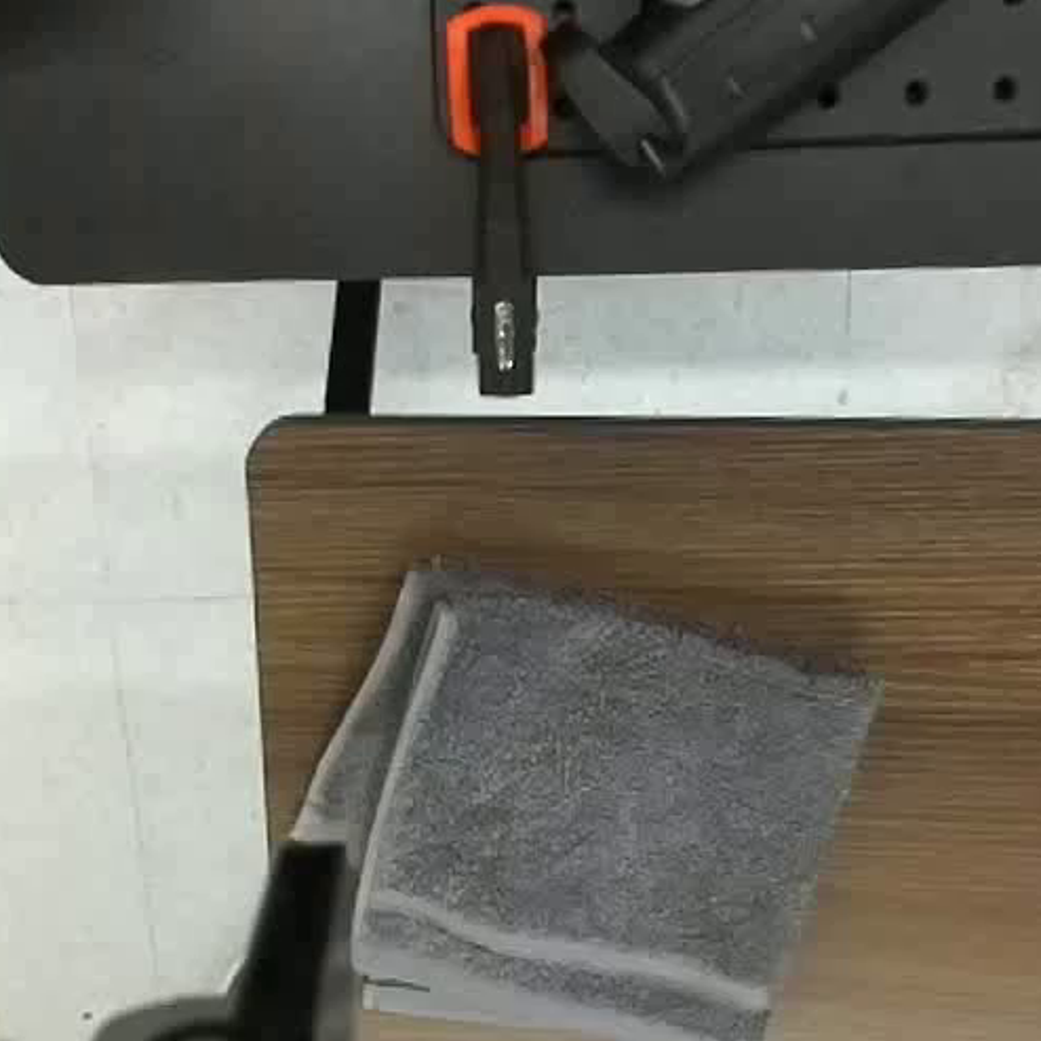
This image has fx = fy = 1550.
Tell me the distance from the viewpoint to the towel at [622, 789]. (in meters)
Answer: 0.551 m
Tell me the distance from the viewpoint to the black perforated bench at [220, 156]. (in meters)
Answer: 0.482 m
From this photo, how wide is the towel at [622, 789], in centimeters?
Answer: 18.8 cm
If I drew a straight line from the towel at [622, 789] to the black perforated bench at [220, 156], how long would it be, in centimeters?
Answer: 24.8 cm
